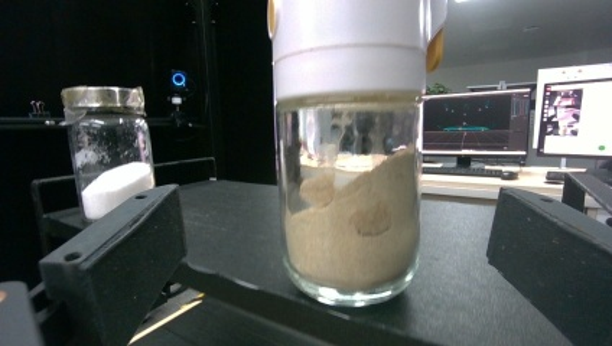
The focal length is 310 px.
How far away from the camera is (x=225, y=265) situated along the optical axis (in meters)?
0.16

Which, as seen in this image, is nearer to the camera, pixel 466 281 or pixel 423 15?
pixel 423 15

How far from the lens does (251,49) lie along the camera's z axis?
57.71 inches

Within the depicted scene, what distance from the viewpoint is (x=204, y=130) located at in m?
1.56

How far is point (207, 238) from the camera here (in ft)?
0.67

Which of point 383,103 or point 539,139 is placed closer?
point 383,103

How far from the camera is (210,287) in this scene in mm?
154

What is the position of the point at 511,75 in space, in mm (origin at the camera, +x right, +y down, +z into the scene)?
(2802, -1339, 4220)

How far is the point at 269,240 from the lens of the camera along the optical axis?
7.76 inches

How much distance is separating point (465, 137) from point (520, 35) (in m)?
3.19

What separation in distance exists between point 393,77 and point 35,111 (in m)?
1.31

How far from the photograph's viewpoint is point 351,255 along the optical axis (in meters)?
0.11

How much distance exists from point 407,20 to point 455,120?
2.17 metres

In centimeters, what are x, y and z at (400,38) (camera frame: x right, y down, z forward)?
(3.1, -4.5, 10.2)

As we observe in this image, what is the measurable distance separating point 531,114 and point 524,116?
0.20 metres

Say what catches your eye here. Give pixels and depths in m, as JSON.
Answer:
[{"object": "white-lidded jar", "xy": [348, 179], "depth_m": 0.107}]

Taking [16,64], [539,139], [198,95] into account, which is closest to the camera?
[16,64]

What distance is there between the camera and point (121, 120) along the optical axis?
9.45 inches
